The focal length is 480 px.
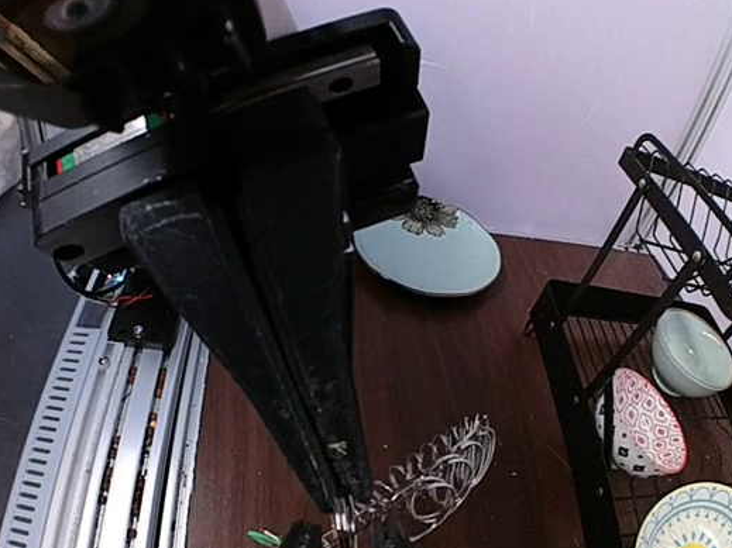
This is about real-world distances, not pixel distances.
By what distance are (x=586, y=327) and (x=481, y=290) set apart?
14.5 centimetres

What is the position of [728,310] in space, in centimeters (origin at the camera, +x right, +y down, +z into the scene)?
(23.9, 2.3, 25.3)

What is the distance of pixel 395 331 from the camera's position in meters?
0.51

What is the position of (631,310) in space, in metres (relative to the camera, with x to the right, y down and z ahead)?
(0.339, 0.045, 0.547)

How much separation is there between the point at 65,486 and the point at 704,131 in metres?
0.95

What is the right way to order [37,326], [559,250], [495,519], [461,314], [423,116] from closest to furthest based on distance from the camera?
1. [423,116]
2. [495,519]
3. [37,326]
4. [461,314]
5. [559,250]

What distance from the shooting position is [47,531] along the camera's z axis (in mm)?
278

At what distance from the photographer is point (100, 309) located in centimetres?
44.8

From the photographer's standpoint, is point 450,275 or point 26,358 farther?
point 450,275

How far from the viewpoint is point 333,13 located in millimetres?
528

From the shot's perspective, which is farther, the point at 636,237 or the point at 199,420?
the point at 636,237

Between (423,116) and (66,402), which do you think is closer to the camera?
(423,116)

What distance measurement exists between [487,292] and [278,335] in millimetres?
519

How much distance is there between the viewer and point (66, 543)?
10.91 inches

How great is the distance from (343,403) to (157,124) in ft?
0.23

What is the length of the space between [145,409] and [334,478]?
352 mm

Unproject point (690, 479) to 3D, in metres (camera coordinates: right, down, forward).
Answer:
(0.354, 0.218, 0.403)

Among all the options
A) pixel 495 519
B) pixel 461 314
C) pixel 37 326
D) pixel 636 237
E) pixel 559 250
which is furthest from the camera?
pixel 636 237

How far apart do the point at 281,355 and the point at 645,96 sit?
2.447 feet

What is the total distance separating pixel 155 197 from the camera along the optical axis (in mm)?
88

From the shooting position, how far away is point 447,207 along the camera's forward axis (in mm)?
669

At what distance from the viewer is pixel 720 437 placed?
0.45 metres

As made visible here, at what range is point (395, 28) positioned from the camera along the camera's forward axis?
0.10 meters
